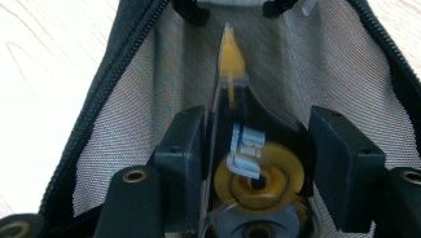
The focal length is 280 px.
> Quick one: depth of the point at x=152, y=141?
133 millimetres
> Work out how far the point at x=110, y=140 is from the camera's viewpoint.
130 millimetres
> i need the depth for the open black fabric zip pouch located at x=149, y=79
147 millimetres
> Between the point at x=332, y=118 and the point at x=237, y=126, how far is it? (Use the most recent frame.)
31 millimetres
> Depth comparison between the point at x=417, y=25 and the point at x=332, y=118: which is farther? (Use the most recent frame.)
the point at x=417, y=25
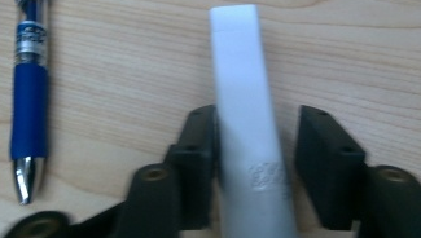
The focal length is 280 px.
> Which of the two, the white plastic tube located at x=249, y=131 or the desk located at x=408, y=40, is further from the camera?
the desk
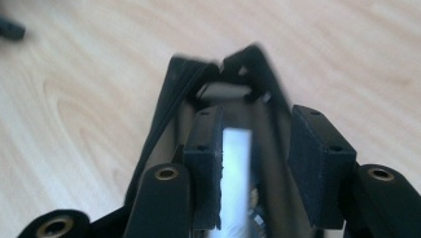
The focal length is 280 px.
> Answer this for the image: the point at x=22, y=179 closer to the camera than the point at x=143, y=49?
yes
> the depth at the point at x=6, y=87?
269 millimetres
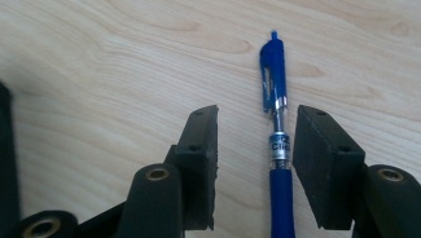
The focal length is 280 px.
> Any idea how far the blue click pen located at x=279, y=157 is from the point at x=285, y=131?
17 millimetres
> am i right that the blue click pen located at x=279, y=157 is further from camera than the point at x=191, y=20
no
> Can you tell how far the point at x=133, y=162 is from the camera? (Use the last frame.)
164 millimetres
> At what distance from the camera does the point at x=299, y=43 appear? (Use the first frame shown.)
149 millimetres
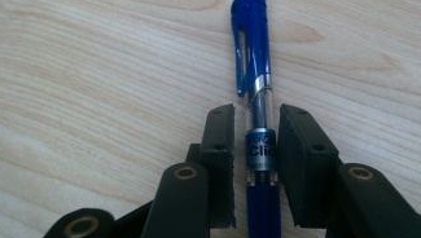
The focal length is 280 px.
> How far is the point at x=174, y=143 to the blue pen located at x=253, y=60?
46 millimetres
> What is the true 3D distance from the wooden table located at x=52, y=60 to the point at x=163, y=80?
52 millimetres
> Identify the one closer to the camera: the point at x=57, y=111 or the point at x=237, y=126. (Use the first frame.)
the point at x=237, y=126
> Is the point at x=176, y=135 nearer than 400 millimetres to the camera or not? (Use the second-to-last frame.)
yes
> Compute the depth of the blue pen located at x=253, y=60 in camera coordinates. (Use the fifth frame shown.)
114 millimetres
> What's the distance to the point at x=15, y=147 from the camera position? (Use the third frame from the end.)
239 millimetres
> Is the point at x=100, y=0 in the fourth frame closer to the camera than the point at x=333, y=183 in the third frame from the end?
no
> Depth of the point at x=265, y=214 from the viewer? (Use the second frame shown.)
82 millimetres
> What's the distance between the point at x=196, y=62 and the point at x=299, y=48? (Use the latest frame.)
47 millimetres
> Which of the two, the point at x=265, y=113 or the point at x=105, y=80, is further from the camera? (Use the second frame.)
the point at x=105, y=80
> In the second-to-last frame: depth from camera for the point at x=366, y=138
156 millimetres
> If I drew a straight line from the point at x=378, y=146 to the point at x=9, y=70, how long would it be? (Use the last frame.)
161 millimetres
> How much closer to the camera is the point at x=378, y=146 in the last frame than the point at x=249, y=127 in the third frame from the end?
110 millimetres
